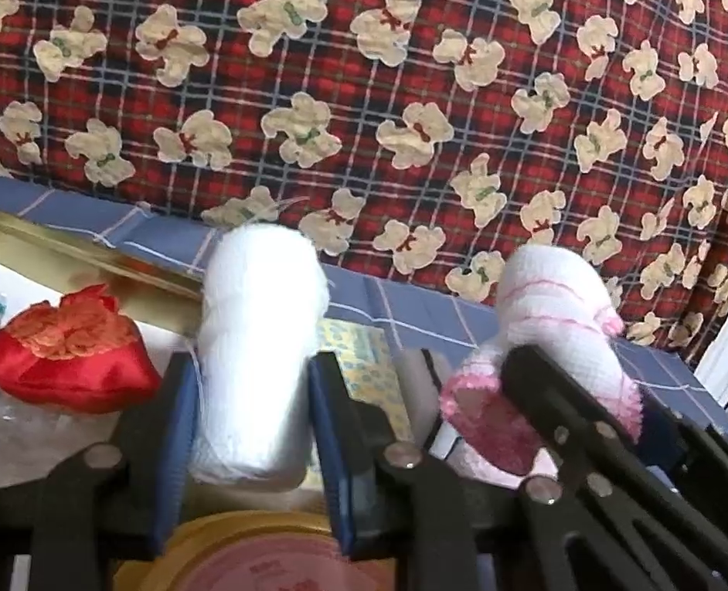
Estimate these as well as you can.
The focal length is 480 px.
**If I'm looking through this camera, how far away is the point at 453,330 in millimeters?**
452

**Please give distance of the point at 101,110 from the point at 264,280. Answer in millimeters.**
361

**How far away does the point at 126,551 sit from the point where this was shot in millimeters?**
63

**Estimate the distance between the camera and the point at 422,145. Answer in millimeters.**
446

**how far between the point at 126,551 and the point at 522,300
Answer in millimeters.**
145

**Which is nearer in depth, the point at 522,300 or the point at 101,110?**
point at 522,300

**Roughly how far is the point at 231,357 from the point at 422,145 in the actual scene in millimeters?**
381

